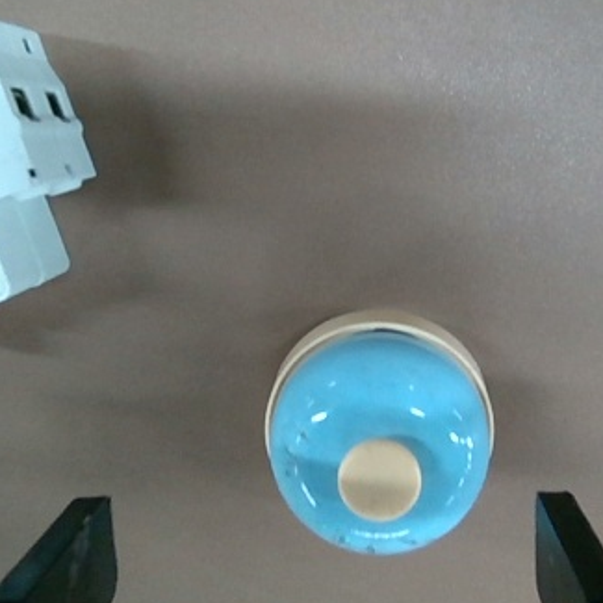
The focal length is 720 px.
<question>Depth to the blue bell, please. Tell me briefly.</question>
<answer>The camera is 17.1 centimeters from the blue bell.</answer>
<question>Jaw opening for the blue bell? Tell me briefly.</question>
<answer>5.9 centimeters wide.</answer>
